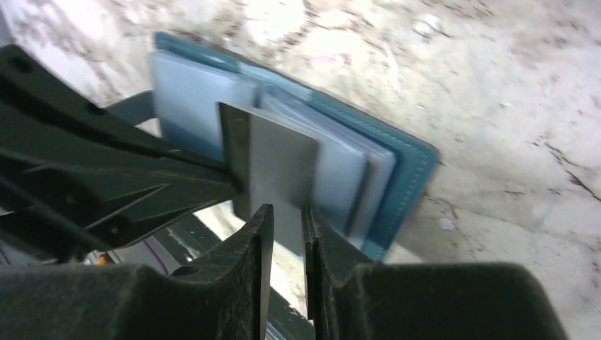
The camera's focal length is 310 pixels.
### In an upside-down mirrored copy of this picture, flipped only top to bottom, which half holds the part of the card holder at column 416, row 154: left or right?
right

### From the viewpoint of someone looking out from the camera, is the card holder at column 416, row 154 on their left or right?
right

